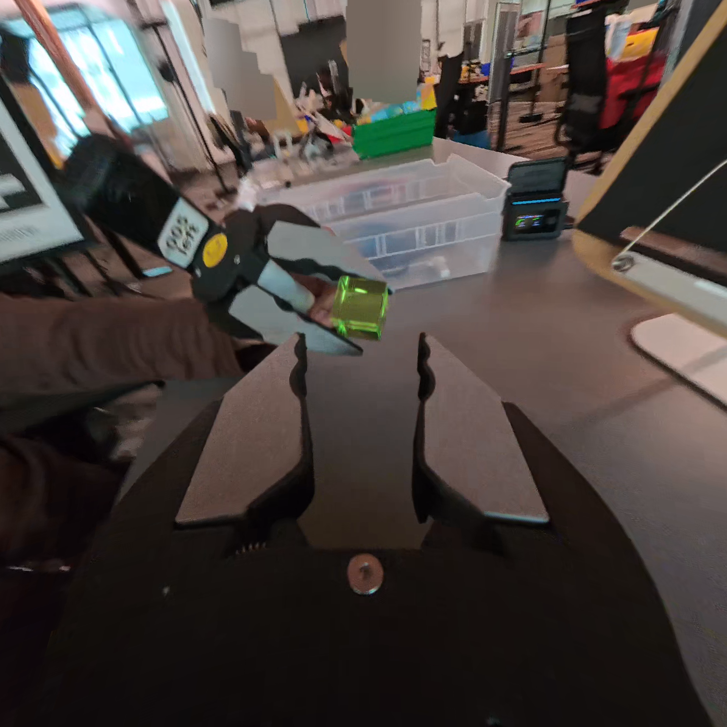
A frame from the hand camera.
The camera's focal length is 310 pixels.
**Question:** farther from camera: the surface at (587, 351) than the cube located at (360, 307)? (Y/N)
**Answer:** Y

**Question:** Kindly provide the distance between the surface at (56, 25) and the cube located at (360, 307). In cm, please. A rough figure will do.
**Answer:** 698 cm

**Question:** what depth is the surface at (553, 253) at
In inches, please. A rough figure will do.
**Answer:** 16 in

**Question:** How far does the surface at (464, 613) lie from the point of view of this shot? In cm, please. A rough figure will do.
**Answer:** 5 cm

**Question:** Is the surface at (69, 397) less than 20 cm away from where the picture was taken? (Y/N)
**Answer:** N

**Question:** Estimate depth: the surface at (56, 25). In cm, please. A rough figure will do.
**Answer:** 394 cm

